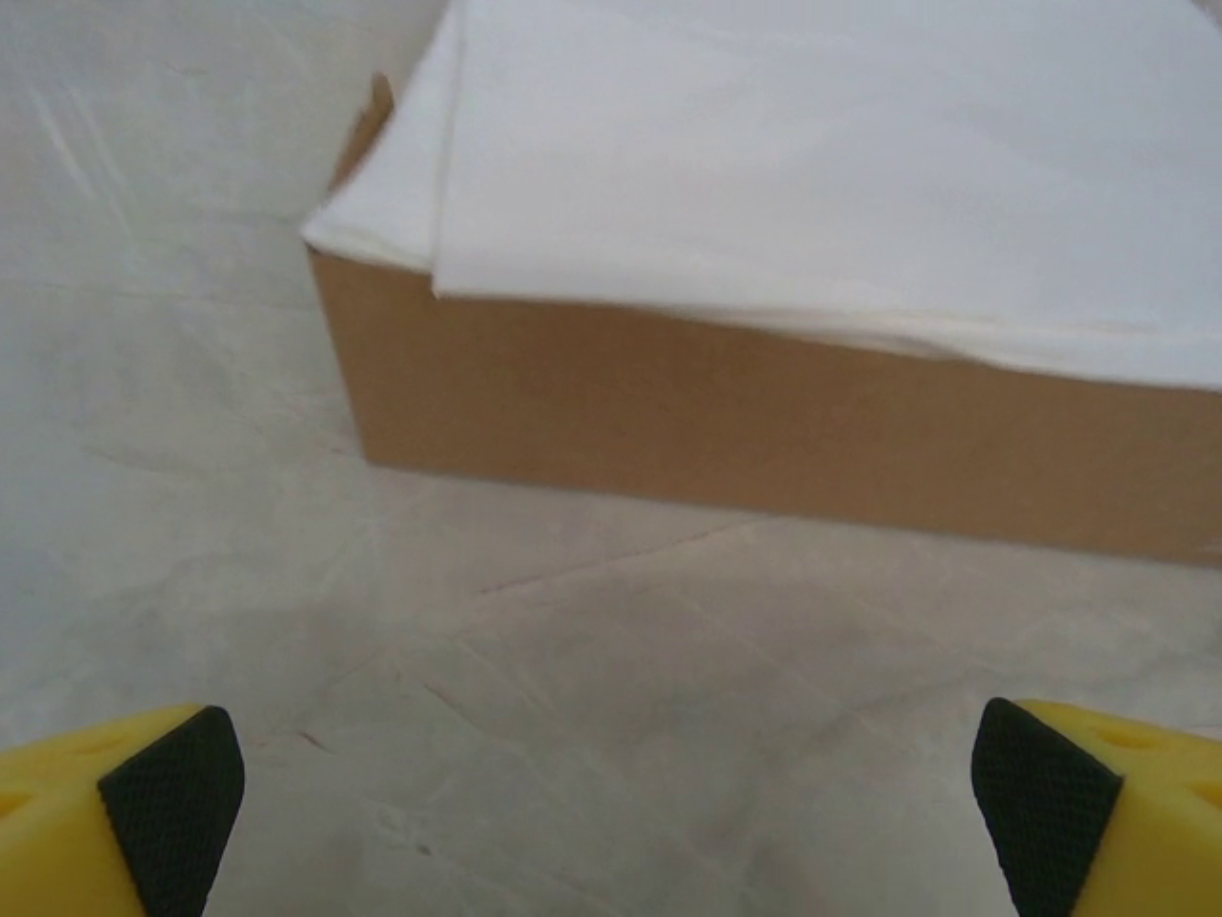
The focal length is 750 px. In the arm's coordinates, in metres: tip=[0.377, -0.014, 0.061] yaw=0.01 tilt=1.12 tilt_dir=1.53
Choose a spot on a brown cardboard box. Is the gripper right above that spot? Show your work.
Brown cardboard box: at (764, 411)
Spot straight below the gripper: (579, 824)
Offset right in the picture ~ 0.031 m
Offset up in the picture ~ 0.062 m
Picture right, in the arm's axes = (cos(yaw), sin(yaw)) = (cos(0.01), sin(0.01)) = (1.000, 0.010)
Picture up, in the arm's axes = (-sin(yaw), cos(yaw)) = (-0.010, 1.000)
Move = offset right * picture right + offset up * picture up = 0.031 * (1.000, 0.010) + 0.062 * (-0.010, 1.000) = (0.030, 0.062) m
Goal = tip + move = (0.377, -0.014) + (0.030, 0.062) = (0.407, 0.048) m
Length of the move = sqrt(0.030**2 + 0.062**2) = 0.069 m
Lined up (within 0.02 m)? 0.069 >= 0.02, so no
